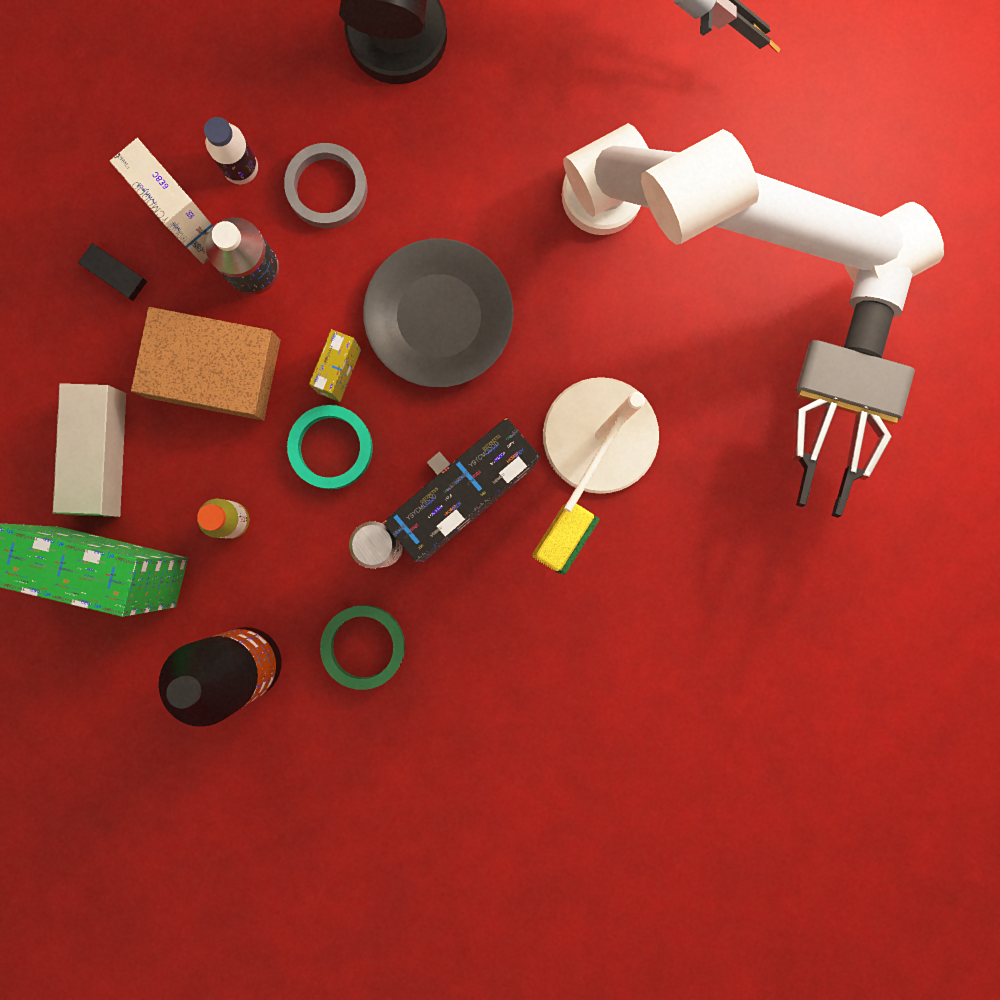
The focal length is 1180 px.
- Taking depth into account, what's the distance between the can @ 374,545 and the block @ 112,272 (metres)? Reply in plain English.
- That's roughly 0.5 m.
- Measure the straight-line distance from the sponge @ 565,538 to the surface at 101,195. Answer in metres. Reply in plain English.
- roughly 0.8 m
- For the log: distance between the surface at 22,534 and the surface at 619,742 (metres)? Reply in plain English.
- roughly 0.7 m
- How far into the scene is the sponge @ 565,538, counting from the camera (metres)? Reply in plain English.
- Its depth is about 1.2 m.
- Along the viewing direction, how far away is the can @ 374,545 (metres)? Reply in plain English.
- 1.3 m.
- What depth does the camera see the surface at 101,195 at (metres)? Reply in plain English.
- Depth: 1.5 m.
